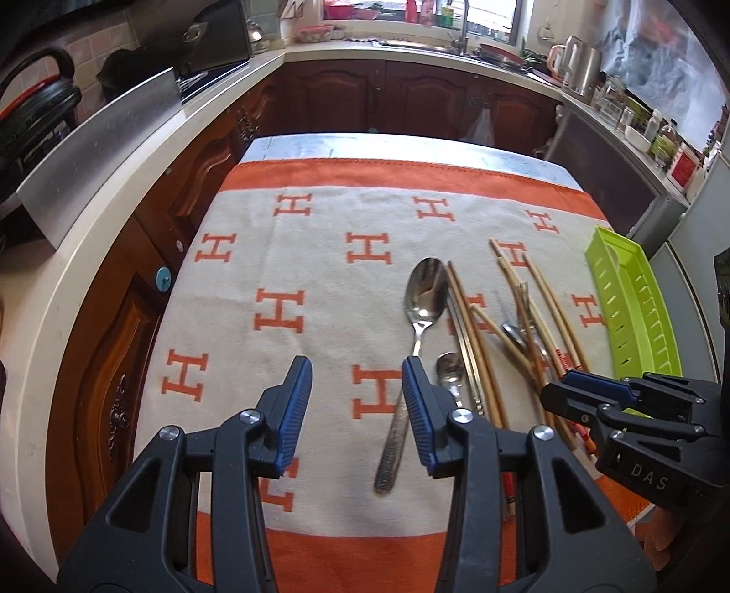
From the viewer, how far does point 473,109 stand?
843 mm

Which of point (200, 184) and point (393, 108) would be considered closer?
point (200, 184)

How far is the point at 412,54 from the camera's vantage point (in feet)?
2.265

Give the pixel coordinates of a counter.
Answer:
[114,192]

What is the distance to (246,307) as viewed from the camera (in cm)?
24.8

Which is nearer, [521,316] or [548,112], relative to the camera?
[521,316]

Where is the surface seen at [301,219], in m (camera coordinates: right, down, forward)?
(-0.066, -0.078, 0.317)

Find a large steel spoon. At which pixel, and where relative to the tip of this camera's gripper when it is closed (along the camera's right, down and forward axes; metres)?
(422, 315), offset (0.057, -0.009, 0.109)

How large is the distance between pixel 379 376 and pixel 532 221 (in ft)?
1.003

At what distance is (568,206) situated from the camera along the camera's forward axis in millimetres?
367

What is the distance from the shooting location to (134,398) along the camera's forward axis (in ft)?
0.850

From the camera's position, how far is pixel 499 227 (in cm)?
32.1

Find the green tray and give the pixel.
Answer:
(639, 310)

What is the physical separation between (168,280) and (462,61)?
41.95 inches

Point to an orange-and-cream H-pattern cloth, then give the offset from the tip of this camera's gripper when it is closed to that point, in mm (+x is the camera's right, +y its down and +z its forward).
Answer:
[320, 256], offset (-38, -66, 154)

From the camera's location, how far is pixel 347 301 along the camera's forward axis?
0.255 meters

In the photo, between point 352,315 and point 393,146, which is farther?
point 393,146

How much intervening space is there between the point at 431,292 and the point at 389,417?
0.112m

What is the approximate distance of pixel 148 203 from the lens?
0.956 feet

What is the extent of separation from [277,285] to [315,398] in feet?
0.378

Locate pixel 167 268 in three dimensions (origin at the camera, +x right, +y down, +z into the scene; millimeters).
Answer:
(-288, -26, 355)
